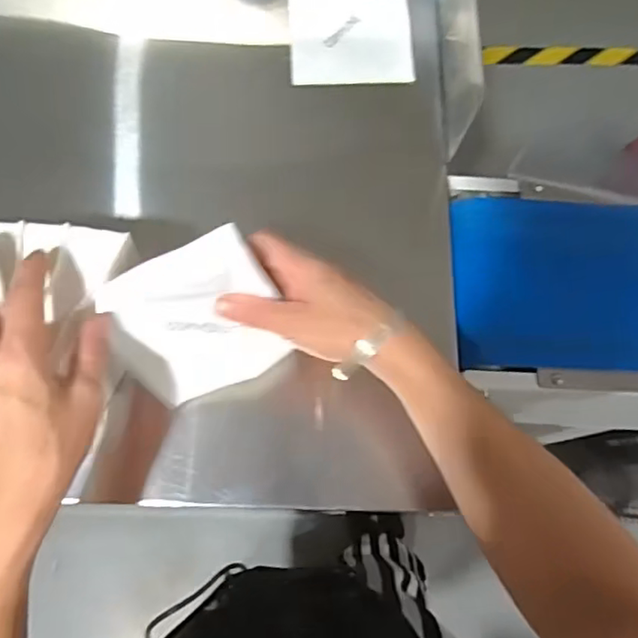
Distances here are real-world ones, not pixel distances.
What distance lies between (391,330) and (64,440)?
208mm

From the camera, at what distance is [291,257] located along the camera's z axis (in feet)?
1.31

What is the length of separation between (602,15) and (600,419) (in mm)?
1980

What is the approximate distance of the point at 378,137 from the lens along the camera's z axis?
67.6 cm

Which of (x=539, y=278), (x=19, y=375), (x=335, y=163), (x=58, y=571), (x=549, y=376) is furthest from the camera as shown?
(x=58, y=571)

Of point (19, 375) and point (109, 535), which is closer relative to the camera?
point (19, 375)

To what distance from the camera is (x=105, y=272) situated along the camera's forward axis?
0.38 m

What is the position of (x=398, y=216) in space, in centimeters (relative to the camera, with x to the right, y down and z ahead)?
(8.9, -11.6, 68.9)

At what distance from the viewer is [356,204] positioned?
0.69m

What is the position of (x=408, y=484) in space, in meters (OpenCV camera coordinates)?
(0.079, 0.148, 0.545)

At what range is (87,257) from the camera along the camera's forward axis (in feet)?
1.25

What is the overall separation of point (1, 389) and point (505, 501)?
0.958 feet

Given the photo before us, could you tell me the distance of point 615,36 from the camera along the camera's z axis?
2.18 meters

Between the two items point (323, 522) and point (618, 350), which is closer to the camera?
point (618, 350)

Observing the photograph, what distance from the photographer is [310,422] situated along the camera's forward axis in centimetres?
56.8

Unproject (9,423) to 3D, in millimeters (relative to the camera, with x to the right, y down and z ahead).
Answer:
(-158, 53, 300)

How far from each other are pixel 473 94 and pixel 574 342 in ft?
0.80

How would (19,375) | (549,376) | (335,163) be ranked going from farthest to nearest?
(335,163), (549,376), (19,375)

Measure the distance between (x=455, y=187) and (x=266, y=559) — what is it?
1.01m

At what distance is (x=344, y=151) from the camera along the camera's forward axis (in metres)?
0.68

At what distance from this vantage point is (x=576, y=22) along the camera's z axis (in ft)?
7.23

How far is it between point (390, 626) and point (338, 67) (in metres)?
0.49

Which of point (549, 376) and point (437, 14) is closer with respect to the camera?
point (549, 376)
